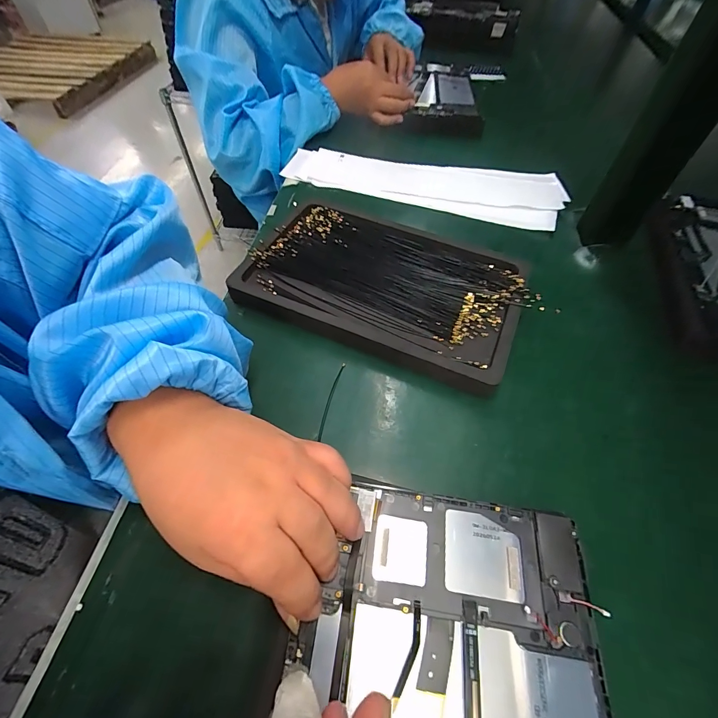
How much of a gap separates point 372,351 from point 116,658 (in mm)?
242

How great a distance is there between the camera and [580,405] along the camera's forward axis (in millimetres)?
280

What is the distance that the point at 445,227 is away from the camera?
0.413 m

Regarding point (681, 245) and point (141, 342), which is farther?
point (681, 245)

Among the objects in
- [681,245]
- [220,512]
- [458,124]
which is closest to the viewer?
[220,512]

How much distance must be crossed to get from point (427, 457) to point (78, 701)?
22.8 centimetres

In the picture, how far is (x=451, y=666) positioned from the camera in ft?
0.563

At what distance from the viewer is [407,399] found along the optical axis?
0.929 ft

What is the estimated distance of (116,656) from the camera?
192mm

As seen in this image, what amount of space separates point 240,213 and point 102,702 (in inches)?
60.13

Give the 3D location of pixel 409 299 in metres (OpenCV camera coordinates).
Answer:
(0.046, -0.054, 0.327)

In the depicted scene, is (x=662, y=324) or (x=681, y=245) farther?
(x=681, y=245)

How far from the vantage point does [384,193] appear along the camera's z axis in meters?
0.446

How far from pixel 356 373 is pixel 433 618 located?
171 millimetres

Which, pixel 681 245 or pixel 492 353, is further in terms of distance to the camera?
pixel 681 245

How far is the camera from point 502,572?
195mm

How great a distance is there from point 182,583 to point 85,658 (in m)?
0.052

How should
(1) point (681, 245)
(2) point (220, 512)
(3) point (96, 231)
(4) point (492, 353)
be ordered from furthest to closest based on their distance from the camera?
1. (1) point (681, 245)
2. (4) point (492, 353)
3. (3) point (96, 231)
4. (2) point (220, 512)

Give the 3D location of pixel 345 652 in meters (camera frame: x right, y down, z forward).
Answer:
(-0.006, 0.141, 0.174)

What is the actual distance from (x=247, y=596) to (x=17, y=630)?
11.7cm

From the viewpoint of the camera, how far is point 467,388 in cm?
28.0

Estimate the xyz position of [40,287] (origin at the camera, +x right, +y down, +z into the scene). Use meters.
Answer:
(-0.167, -0.038, 0.190)

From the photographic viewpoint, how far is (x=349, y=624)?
18.0 cm
